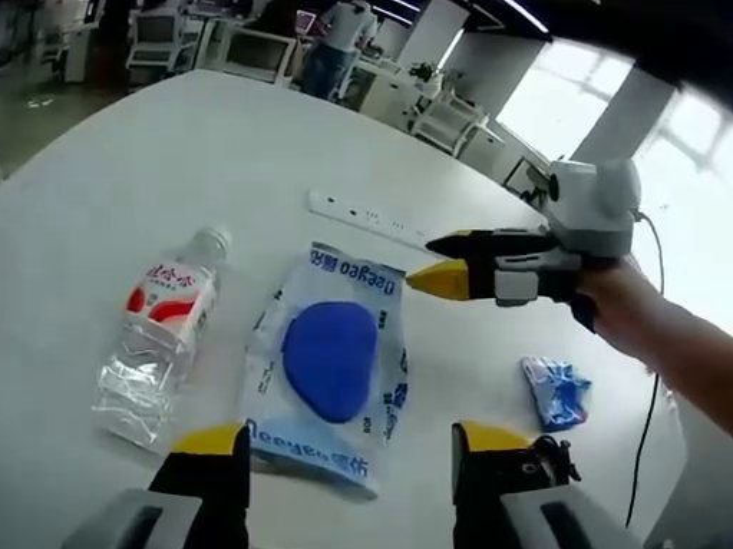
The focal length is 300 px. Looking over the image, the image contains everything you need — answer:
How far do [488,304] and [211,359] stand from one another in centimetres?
35.9

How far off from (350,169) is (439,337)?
32.9 cm

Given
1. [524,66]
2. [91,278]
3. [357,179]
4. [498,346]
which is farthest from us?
[524,66]

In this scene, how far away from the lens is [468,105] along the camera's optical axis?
98.92 inches

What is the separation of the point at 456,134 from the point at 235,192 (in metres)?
2.828

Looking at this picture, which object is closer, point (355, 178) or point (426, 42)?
point (355, 178)

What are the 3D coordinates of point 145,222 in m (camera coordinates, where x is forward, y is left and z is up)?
(0.241, 0.220, 0.056)

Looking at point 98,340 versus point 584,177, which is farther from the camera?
point 584,177

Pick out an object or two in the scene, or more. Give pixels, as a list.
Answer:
- clear pouch [326,367]
- crumpled water bottle [159,337]

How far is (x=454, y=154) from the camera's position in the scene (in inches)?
106.52

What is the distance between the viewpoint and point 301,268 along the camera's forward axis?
282mm

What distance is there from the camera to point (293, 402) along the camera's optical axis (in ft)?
0.630

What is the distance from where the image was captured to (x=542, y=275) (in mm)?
194

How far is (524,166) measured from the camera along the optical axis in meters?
2.722

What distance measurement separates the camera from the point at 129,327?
5.04 inches

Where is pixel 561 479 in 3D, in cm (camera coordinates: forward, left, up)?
(23.7, -23.6, -23.4)

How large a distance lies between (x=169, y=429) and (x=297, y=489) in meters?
0.093

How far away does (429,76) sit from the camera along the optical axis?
2.725 metres
